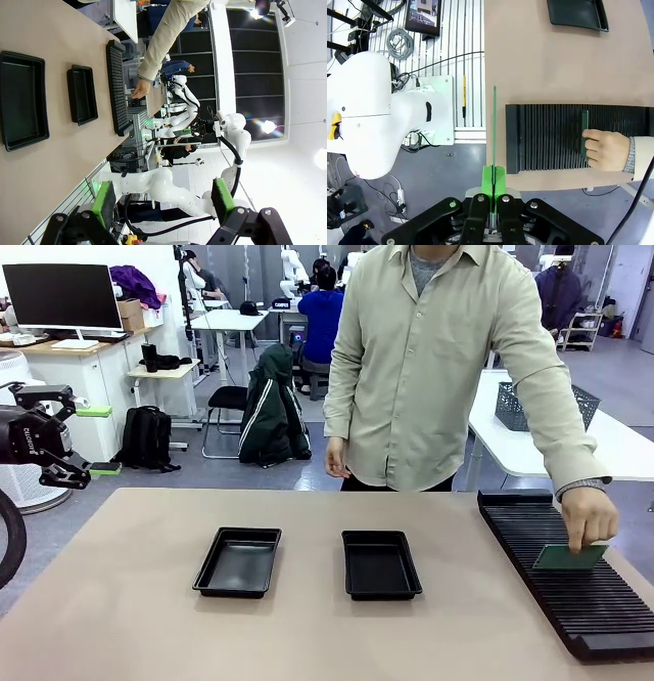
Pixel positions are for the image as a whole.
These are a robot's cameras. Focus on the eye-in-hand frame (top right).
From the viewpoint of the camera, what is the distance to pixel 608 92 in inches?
18.03

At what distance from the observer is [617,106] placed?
439 mm

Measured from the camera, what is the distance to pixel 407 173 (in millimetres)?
1506

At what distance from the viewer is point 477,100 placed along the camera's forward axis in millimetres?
628

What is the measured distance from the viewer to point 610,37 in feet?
1.431

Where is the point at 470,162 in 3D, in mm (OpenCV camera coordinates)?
(-157, 276, 1431)

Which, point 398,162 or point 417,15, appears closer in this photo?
point 417,15

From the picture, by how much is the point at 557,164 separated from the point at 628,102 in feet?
1.009

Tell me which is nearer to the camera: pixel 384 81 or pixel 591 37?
pixel 384 81

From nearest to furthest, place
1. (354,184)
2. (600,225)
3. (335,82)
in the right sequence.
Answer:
(335,82), (600,225), (354,184)

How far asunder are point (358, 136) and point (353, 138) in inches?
0.53

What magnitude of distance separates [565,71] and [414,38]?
1.864 feet

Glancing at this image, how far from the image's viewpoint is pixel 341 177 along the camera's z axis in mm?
1613

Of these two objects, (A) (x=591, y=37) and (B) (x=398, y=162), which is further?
(B) (x=398, y=162)

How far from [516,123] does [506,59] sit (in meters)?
0.181

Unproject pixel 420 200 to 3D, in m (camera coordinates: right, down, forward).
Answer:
(-0.649, 0.680, 1.524)

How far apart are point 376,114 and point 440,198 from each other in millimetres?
1407

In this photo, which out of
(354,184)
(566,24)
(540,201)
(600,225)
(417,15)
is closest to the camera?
(540,201)

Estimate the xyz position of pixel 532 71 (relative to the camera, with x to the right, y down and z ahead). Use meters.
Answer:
(0.116, -0.155, 0.472)

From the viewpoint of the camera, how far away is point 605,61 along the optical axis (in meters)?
0.448

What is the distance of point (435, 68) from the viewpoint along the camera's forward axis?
2.061ft

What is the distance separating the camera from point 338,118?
0.587 metres

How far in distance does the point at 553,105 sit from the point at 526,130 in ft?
0.320
